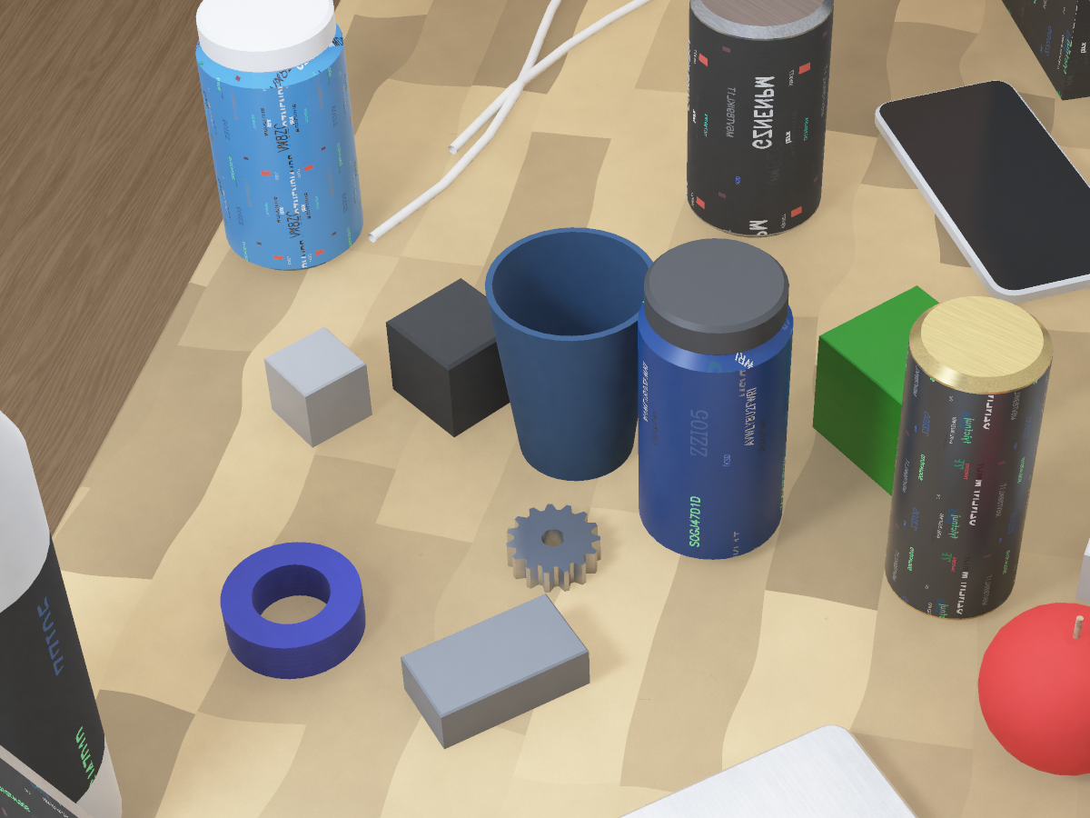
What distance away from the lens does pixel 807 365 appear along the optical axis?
3.355 ft

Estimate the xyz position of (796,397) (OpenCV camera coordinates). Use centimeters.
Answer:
(11.3, -0.5, 100.8)

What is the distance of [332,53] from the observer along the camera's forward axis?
101.6 cm

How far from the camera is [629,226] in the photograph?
109.9 cm

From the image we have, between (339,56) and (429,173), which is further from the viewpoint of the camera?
(429,173)

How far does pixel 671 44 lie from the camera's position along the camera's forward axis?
1210mm

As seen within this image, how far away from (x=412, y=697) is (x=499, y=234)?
0.293 meters

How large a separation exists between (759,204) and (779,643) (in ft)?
0.832

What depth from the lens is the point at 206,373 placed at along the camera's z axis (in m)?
1.032

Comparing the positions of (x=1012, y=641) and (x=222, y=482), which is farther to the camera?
(x=222, y=482)

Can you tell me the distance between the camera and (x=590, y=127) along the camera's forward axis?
115.8cm

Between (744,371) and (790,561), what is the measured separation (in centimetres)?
11.3

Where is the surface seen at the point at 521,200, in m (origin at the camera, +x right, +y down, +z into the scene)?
(-0.012, -0.104, 1.116)

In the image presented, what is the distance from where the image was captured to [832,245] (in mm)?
1083

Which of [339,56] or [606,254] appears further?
[339,56]

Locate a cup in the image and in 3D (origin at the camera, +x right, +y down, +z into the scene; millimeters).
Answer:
[576, 374], at (13, -14, 919)

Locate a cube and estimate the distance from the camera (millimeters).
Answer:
(318, 386), 975 millimeters

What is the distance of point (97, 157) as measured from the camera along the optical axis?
7.454 ft

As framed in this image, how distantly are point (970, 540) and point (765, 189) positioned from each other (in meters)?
0.254
